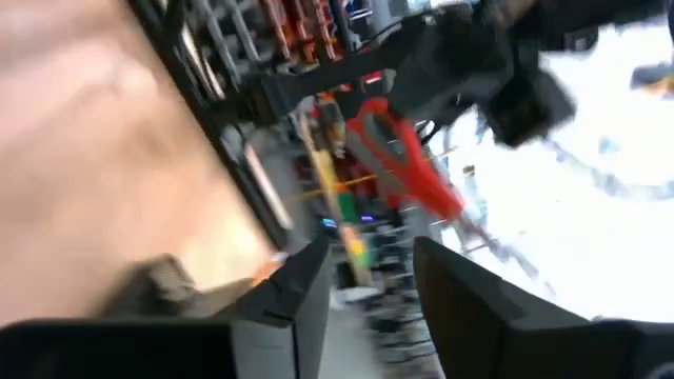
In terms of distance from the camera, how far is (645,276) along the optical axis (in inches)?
137.94

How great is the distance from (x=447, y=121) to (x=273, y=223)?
544mm

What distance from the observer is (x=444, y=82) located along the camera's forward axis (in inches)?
8.76

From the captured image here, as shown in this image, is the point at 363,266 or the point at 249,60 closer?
the point at 249,60

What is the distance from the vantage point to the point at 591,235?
373.7 centimetres

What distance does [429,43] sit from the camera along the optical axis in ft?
0.735

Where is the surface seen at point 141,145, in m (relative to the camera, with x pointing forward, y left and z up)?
(0.402, 0.234, 0.053)

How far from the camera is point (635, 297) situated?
353.5cm

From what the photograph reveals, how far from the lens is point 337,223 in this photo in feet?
8.555

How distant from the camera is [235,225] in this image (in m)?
0.586

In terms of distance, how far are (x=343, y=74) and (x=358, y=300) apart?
4.367 metres

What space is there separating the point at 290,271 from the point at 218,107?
55.2 cm

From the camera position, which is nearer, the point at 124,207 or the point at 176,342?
the point at 176,342

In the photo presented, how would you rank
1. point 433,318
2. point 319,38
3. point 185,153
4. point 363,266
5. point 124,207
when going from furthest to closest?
point 363,266 → point 319,38 → point 185,153 → point 124,207 → point 433,318

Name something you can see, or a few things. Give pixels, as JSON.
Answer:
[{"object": "scissors", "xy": [405, 163]}]

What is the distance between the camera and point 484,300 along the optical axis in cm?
6.4

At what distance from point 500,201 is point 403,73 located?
4.504 metres

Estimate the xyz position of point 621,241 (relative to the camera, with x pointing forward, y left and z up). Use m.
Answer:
(3.599, -3.019, -0.546)
